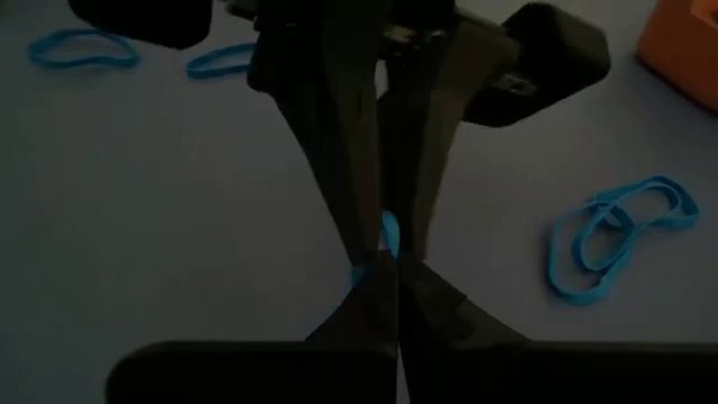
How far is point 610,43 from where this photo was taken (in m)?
0.351

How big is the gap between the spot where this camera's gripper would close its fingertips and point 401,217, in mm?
15

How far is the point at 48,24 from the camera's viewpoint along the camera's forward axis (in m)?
0.293

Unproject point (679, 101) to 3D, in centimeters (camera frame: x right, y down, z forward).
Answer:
(26.4, -8.5, 29.9)

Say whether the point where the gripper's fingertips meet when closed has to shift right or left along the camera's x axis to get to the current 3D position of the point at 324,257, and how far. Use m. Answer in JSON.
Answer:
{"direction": "left", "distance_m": 0.029}

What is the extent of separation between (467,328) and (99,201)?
211mm

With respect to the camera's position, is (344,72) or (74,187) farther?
(74,187)

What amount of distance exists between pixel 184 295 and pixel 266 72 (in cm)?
11.0

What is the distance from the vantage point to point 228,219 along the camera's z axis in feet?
0.645

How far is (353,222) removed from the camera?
10.5cm

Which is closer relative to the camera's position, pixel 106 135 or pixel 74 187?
pixel 74 187

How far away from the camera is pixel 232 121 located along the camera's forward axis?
0.242m

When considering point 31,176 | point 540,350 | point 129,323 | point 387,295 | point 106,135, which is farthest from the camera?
point 106,135

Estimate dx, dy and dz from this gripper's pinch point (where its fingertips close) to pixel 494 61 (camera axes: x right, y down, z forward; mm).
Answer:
(35, -67, 14)

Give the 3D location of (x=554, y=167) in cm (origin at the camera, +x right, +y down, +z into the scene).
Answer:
(12.8, -2.4, 24.0)

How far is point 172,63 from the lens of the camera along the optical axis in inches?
10.87

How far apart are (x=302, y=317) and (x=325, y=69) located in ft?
0.369

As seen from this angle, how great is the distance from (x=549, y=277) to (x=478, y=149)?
3.76 inches

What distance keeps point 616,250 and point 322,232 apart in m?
0.160

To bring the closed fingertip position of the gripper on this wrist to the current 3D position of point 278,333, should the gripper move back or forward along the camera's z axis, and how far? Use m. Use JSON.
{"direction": "forward", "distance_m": 0.053}

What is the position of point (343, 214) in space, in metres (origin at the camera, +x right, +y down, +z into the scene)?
(-0.005, 0.003, 0.106)

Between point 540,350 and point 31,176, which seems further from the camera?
point 31,176

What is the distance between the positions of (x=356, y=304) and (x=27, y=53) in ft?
1.126

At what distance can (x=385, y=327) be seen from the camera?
6.3 cm

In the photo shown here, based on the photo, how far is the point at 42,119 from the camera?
0.754 ft

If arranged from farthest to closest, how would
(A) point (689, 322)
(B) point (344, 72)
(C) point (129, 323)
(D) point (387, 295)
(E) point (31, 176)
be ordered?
(E) point (31, 176) → (A) point (689, 322) → (C) point (129, 323) → (B) point (344, 72) → (D) point (387, 295)

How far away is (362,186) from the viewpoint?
0.343 ft
